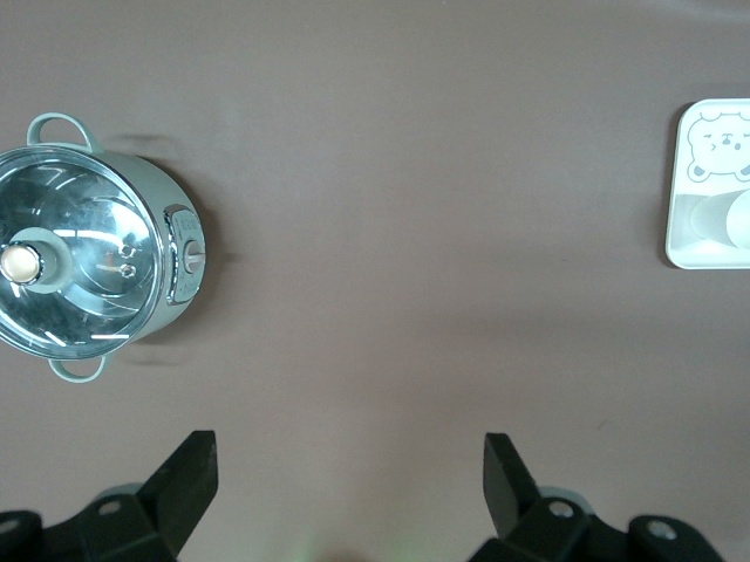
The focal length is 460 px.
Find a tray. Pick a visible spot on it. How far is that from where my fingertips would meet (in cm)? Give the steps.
Where the fingertips would meet: pixel (350, 457), depth: about 16.4 cm
Tray: pixel (686, 240), depth: about 61.6 cm
Ahead = object depth - fingertip depth = 61.6 - 16.4 = 45.2 cm
Right of the fingertips: about 43.1 cm
Down from the fingertips: about -12.5 cm
Straight-line distance = sqrt(ahead^2 + right^2 + down^2) = sqrt(45.2^2 + 43.1^2 + (-12.5)^2) = 63.7 cm
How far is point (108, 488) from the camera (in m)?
0.706
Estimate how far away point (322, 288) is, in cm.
64.3
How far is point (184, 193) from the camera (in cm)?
59.4
